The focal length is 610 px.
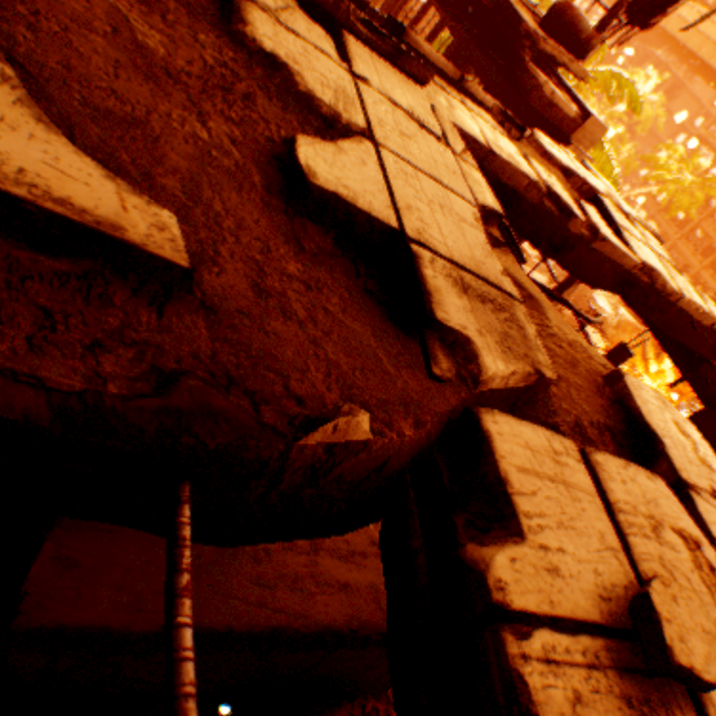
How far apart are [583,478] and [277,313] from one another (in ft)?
3.04

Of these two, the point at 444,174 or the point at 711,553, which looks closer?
the point at 711,553

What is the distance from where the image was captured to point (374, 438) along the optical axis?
122 cm

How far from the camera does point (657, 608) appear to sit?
49.0 inches

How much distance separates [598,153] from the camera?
58.7ft

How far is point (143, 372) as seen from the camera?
98 cm

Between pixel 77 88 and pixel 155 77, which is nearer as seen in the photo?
pixel 77 88

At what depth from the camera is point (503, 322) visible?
1.84 m

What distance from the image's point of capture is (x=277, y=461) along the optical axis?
106cm

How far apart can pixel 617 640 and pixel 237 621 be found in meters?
1.85

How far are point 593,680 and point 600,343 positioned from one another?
33559 millimetres

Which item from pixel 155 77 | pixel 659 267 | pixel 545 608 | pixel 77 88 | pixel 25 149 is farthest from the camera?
pixel 659 267

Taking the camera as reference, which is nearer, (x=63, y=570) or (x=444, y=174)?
(x=444, y=174)

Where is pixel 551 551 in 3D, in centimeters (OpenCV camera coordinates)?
(42, 42, 132)

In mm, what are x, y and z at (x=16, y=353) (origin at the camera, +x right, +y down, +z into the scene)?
(-477, -8, 871)

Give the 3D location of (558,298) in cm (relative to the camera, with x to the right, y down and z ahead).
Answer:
(101, -30, 300)

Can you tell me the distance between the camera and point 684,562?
1.65 meters

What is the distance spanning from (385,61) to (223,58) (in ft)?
4.62

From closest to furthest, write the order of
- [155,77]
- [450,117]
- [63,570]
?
[155,77] → [63,570] → [450,117]

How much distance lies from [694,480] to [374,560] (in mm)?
1518

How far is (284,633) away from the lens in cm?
266

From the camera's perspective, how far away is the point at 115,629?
2616 mm

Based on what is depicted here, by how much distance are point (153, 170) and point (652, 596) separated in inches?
54.0
